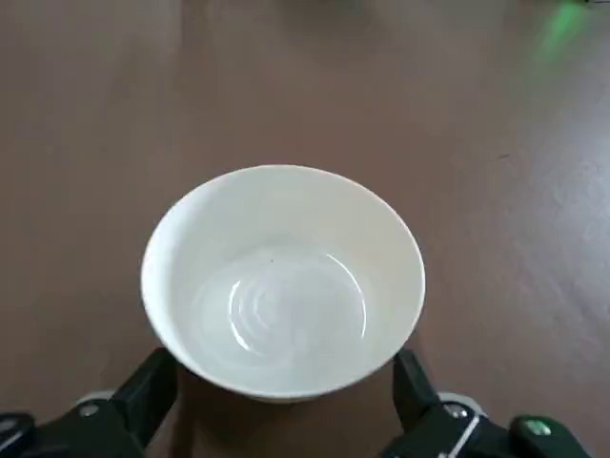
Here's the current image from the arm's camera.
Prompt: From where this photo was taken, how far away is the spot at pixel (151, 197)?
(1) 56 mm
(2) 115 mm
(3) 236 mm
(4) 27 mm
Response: 3

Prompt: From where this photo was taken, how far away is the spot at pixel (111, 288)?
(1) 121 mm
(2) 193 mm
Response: 2

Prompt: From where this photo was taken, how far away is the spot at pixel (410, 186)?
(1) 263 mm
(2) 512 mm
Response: 1

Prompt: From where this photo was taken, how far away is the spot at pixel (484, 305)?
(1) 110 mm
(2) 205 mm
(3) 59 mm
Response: 2

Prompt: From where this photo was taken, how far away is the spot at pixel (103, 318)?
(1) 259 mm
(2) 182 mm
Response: 2

